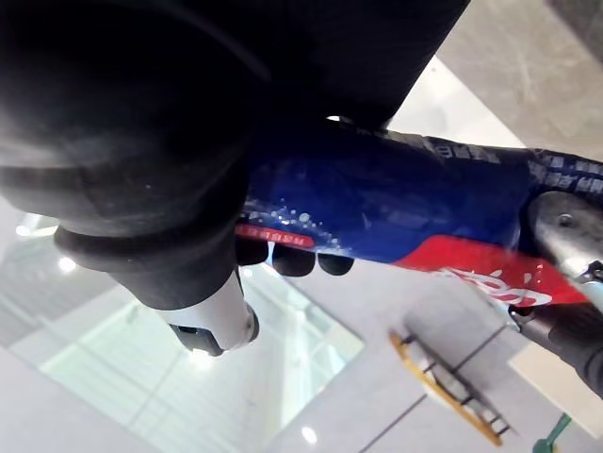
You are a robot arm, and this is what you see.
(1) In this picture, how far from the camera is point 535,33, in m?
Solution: 0.147 m.
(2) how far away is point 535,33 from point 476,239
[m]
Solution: 0.138 m.
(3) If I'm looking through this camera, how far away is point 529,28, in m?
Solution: 0.147 m.
